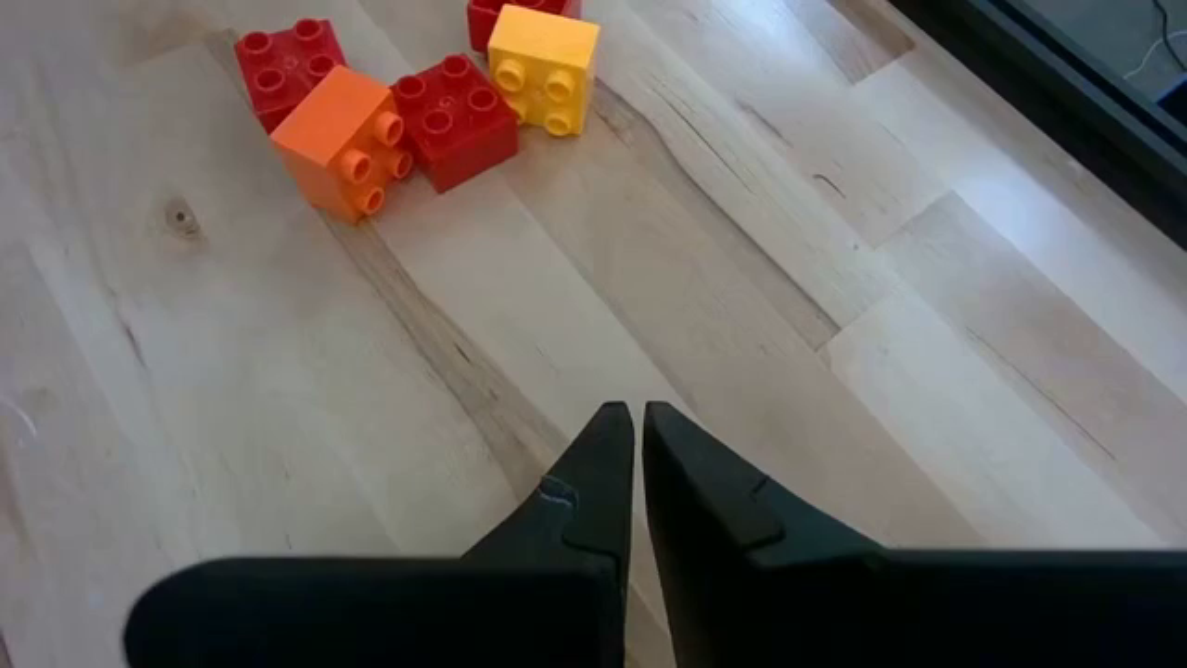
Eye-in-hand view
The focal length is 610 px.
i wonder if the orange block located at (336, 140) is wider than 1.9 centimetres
Yes.
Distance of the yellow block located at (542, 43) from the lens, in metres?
That's 0.186 metres.
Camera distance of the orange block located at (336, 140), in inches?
6.6 inches, roughly.
